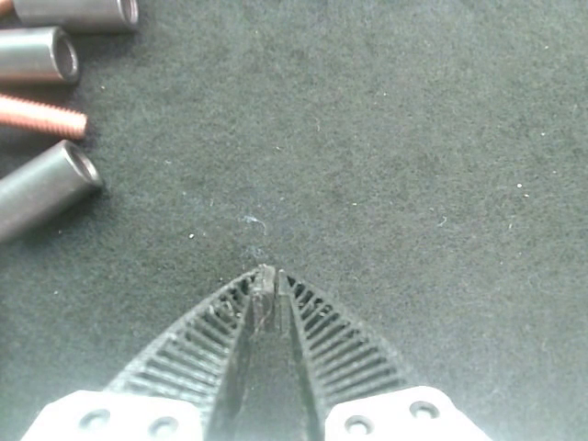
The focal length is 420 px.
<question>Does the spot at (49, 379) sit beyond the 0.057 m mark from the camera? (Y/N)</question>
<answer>Y</answer>
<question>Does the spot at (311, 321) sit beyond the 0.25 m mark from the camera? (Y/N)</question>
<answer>N</answer>
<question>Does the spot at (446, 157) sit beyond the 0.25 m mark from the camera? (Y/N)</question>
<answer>N</answer>
